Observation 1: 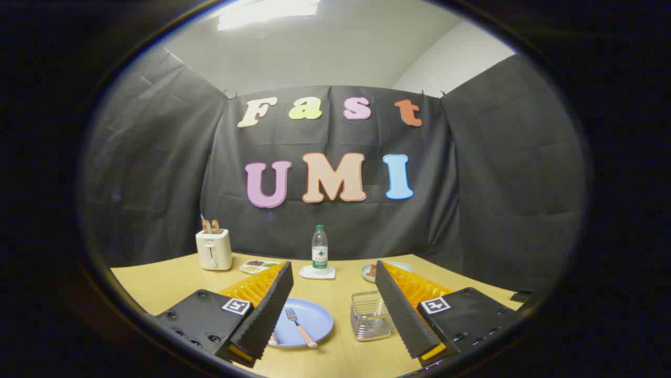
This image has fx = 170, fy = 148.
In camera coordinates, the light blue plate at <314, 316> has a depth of 298 millimeters.
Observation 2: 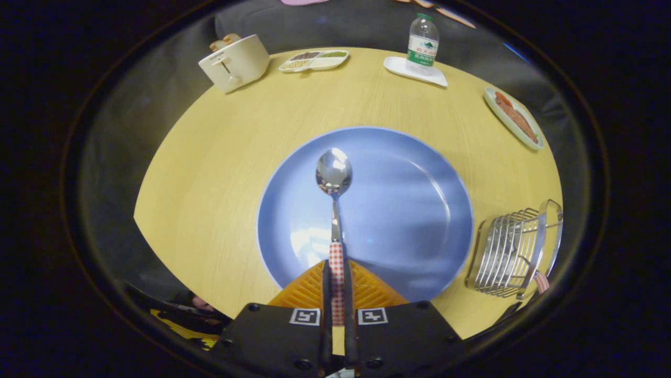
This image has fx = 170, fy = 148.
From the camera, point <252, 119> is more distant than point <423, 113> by 34 millimeters.
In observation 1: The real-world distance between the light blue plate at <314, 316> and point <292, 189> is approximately 740 millimeters.
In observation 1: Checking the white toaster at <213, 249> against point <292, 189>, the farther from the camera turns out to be point <292, 189>.
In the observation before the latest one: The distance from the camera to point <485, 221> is 650 millimeters.
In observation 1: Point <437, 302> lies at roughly 62 millimeters from the camera.
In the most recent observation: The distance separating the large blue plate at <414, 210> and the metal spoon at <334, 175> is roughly 90 millimeters.
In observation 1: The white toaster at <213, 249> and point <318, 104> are 1072 millimeters apart.
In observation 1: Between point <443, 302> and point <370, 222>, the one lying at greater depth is point <370, 222>.
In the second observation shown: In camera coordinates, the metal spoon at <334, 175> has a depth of 172 millimeters.
